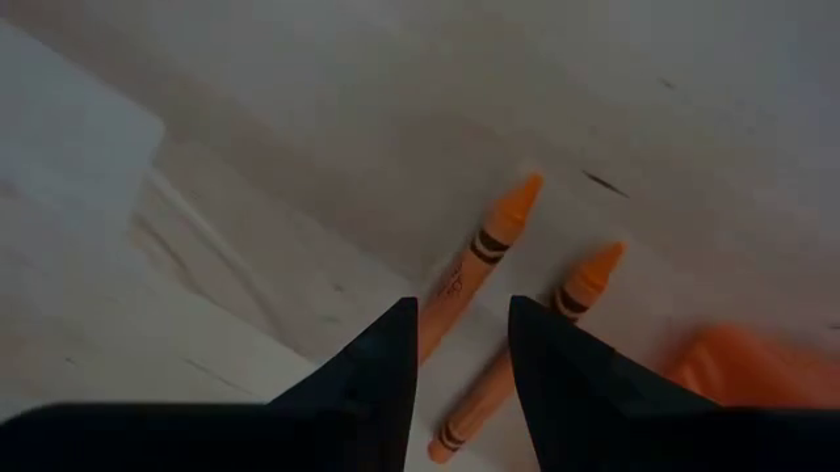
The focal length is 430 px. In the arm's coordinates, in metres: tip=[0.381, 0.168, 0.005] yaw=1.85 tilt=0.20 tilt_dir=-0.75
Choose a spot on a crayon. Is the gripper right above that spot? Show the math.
Crayon: pixel (503, 227)
Going straight down, the gripper lands at: (467, 290)
Error right in the image ~ 0.008 m
Error up in the image ~ 0.020 m
Image right, in the arm's axes = (cos(yaw), sin(yaw)) = (cos(1.85), sin(1.85)) = (-0.276, 0.961)
Image up, in the arm's axes = (-sin(yaw), cos(yaw)) = (-0.961, -0.276)
Move = error right * image right + error up * image up = 0.008 * (-0.276, 0.961) + 0.020 * (-0.961, -0.276) = (-0.021, 0.002) m
Target = tip + move = (0.381, 0.168) + (-0.021, 0.002) = (0.360, 0.170) m
Distance to move = sqrt((-0.021)**2 + 0.002**2) = 0.021 m
Lined up (within 0.02 m)? 0.021 >= 0.02, so no
